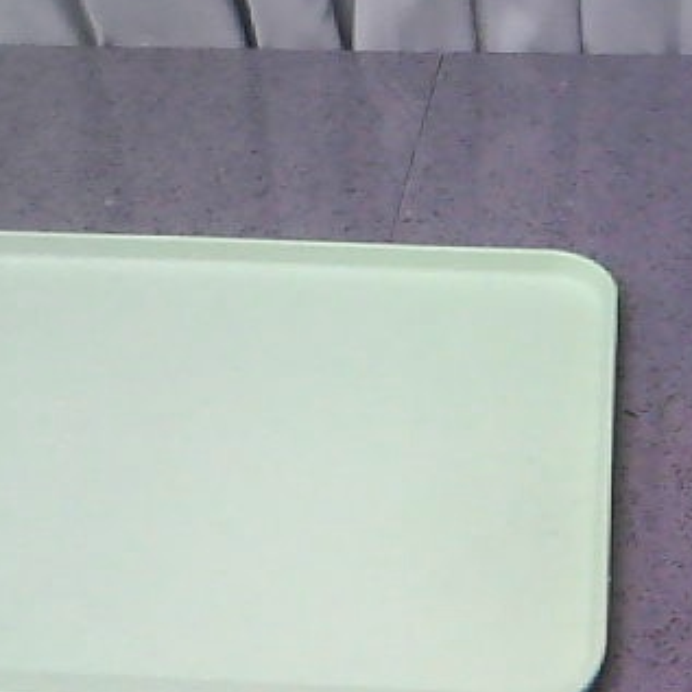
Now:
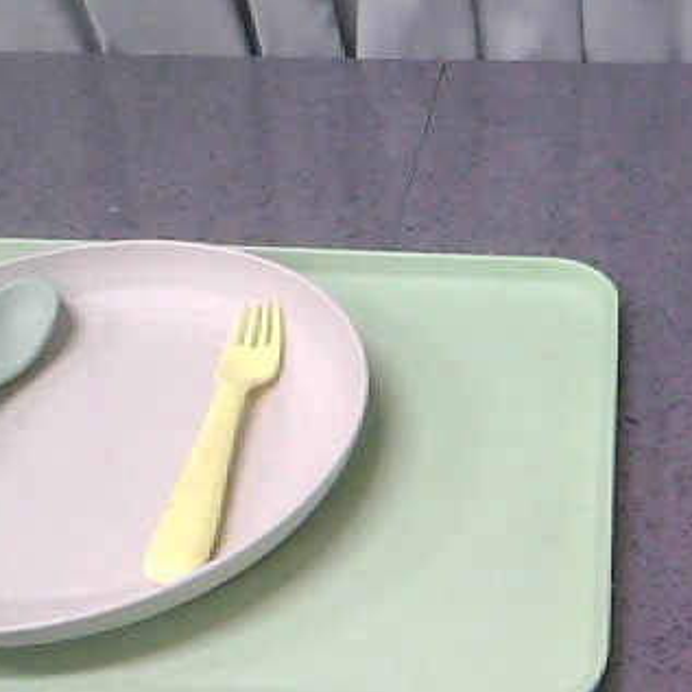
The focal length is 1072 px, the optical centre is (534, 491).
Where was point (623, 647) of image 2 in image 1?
[620, 640]
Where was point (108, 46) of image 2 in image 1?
[104, 39]
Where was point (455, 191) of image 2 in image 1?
[452, 183]
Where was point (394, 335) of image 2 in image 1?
[391, 327]
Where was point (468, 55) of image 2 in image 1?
[466, 47]
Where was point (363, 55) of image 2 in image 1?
[360, 47]
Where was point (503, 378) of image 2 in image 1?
[500, 371]
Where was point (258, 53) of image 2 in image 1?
[255, 45]
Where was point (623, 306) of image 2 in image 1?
[621, 299]
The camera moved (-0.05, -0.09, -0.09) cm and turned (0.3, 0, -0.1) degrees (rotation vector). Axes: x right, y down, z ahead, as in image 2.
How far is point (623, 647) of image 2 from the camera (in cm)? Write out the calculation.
Same point in image 1: (620, 640)
Lens distortion: small
With the camera's turn undone = (620, 640) rotated by (-0.3, 0, 0.1) degrees = (620, 646)
Parallax in x = 620 - 623 = -3 px, too small to triangulate
Depth by eye ~ 36.4 cm
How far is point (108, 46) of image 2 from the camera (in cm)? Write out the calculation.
Same point in image 1: (104, 39)
Lens distortion: small
With the camera's turn undone = (104, 39) rotated by (-0.3, 0, 0.1) degrees = (106, 45)
Parallax in x = 106 - 108 = -2 px, too small to triangulate
Depth by eye ~ 72.0 cm
